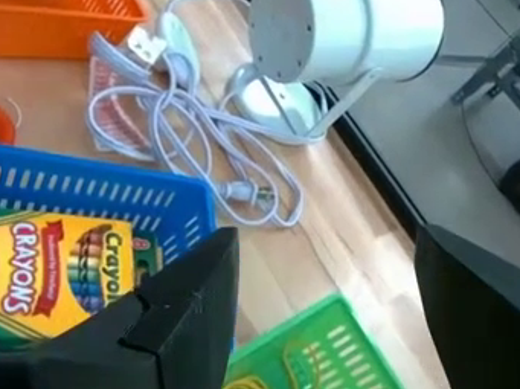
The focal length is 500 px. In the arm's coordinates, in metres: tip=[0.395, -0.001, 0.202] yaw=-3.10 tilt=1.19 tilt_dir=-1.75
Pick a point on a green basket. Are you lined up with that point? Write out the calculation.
Green basket: pixel (316, 379)
Going straight down, the gripper lands: below the image
Gap right in the image ≈ 0.123 m
Gap up in the image ≈ 0.071 m
Image right, in the arm's axes = (cos(yaw), sin(yaw)) = (cos(-3.10), sin(-3.10)) = (-0.999, -0.042)
Image up, in the arm's axes = (-sin(yaw), cos(yaw)) = (0.042, -0.999)
Move = gap right · image right + gap up · image up = 0.123 · (-0.999, -0.042) + 0.071 · (0.042, -0.999) = (-0.120, -0.076) m
Goal = tip + move = (0.395, -0.001) + (-0.120, -0.076) = (0.275, -0.077) m
Length of the move = √((-0.120)² + (-0.076)²) = 0.142 m
Lined up (within 0.02 m)? 0.142 ≥ 0.02, so no
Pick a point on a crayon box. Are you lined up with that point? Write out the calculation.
Crayon box: pixel (20, 272)
Going straight down, the gripper lands: below the image
Gap right in the image ≈ -0.070 m
Gap up in the image ≈ 0.072 m
Image right, in the arm's axes = (cos(yaw), sin(yaw)) = (cos(-3.10), sin(-3.10)) = (-0.999, -0.042)
Image up, in the arm's axes = (-sin(yaw), cos(yaw)) = (0.042, -0.999)
Move = gap right · image right + gap up · image up = -0.070 · (-0.999, -0.042) + 0.072 · (0.042, -0.999) = (0.073, -0.069) m
Goal = tip + move = (0.395, -0.001) + (0.073, -0.069) = (0.468, -0.070) m
Length of the move = √(0.073² + (-0.069)²) = 0.100 m
Lined up (within 0.02 m)? 0.100 ≥ 0.02, so no
